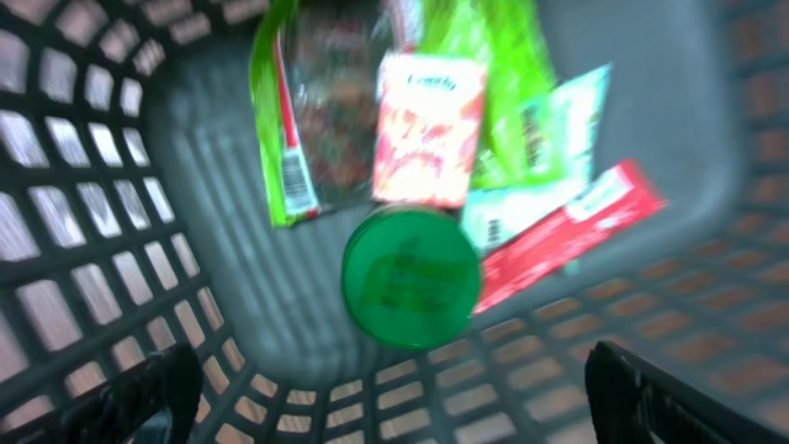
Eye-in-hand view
Question: Suppose the image is mirrored across its vertical midline. Is the basket at [149, 264] then right or left of centre?
Answer: right

Question: If every pixel's y were replaced by height minus y, which side would the basket at [149, 264] land on, right or left?
Answer: left

Question: Hand placement for shoving the pale green packet at [506, 210] toward the gripper: left or right side of it, from the camera's view?
Answer: right

